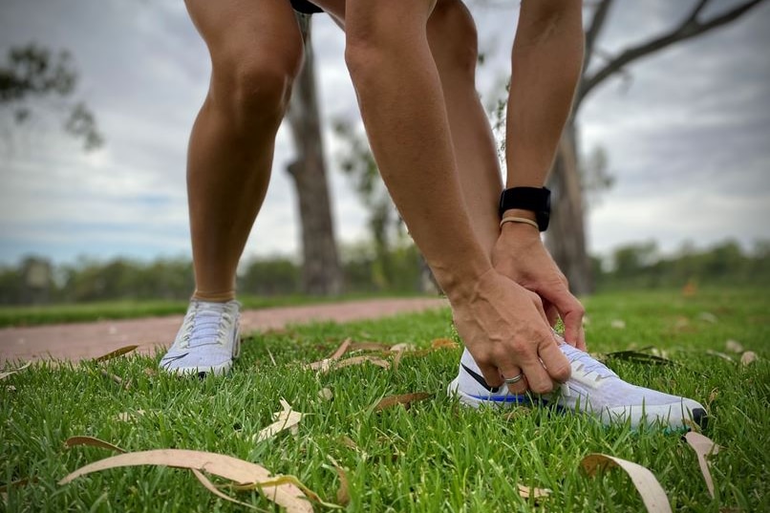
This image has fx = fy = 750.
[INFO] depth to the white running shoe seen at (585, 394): 74.4 cm
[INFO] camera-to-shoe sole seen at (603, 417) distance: 72.9 cm
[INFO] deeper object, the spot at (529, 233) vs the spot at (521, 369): the spot at (529, 233)
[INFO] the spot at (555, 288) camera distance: 82.9 cm
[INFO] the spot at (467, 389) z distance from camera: 78.2 cm
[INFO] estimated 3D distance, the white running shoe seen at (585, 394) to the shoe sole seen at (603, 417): 2.9 cm
